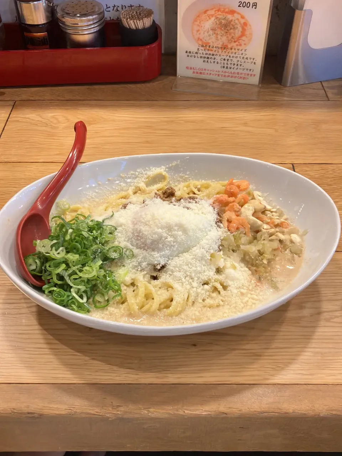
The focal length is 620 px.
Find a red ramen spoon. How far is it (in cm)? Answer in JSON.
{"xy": [45, 207], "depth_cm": 52.7}
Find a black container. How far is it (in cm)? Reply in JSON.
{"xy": [138, 35], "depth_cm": 73.6}
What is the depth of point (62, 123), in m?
0.71
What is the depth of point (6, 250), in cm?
48.5
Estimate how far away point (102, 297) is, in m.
0.47
